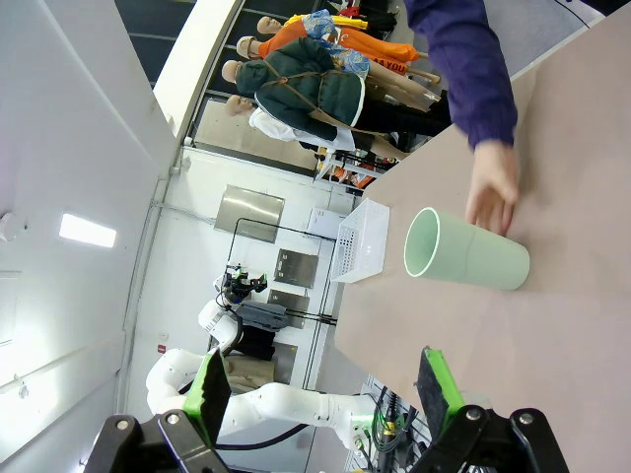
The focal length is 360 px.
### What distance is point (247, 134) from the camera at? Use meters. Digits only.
4.379

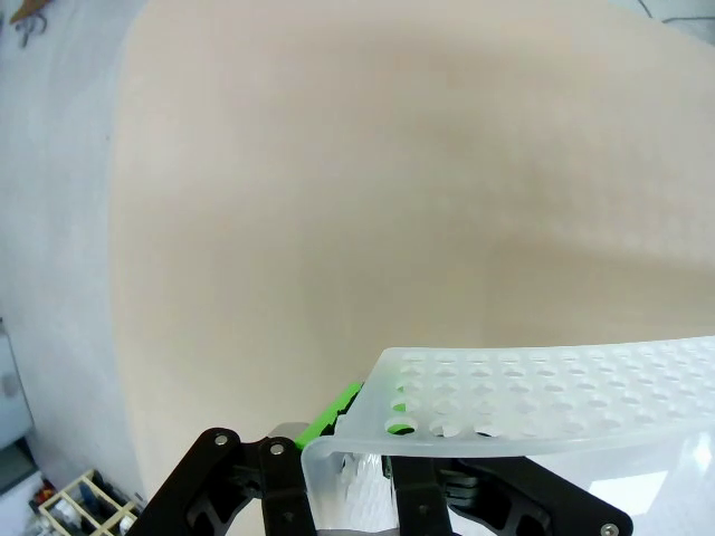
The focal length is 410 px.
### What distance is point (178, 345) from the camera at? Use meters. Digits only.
0.267

